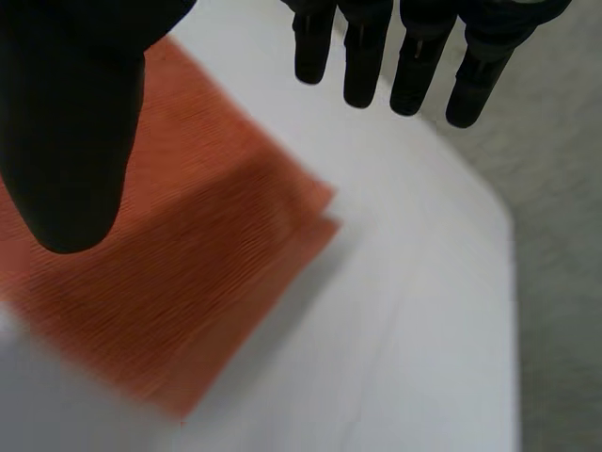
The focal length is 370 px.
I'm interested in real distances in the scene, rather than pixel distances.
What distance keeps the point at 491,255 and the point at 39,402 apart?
1.505 feet

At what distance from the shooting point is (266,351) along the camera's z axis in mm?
190

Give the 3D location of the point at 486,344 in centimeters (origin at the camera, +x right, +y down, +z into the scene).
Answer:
(16.4, 10.5, 31.9)

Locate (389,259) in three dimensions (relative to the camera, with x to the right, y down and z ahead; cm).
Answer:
(7.5, 3.0, 30.4)

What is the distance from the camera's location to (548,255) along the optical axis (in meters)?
0.60

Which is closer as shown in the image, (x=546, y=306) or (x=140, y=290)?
(x=140, y=290)

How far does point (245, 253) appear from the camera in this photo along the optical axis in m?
0.22

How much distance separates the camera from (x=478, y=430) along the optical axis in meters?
0.25

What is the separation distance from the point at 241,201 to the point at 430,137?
17.52 inches

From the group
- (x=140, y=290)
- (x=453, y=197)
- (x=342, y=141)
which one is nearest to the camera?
(x=140, y=290)

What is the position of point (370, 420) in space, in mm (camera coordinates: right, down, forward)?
(40, 109, 204)

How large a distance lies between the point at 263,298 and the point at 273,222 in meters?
0.06

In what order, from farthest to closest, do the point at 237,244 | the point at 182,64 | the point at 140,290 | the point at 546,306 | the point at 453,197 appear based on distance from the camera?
the point at 546,306 > the point at 453,197 > the point at 182,64 > the point at 237,244 > the point at 140,290

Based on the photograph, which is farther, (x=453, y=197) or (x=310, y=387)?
(x=453, y=197)

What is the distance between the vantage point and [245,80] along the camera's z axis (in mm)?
332

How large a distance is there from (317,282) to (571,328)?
0.63 meters

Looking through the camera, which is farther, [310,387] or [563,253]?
[563,253]

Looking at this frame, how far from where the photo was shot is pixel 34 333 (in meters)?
0.14

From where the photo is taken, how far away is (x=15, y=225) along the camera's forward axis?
0.508 ft

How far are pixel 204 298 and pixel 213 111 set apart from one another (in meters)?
0.15

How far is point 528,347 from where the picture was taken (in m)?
0.69

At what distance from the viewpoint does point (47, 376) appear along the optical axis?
0.433 ft

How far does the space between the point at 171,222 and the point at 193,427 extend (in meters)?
0.10
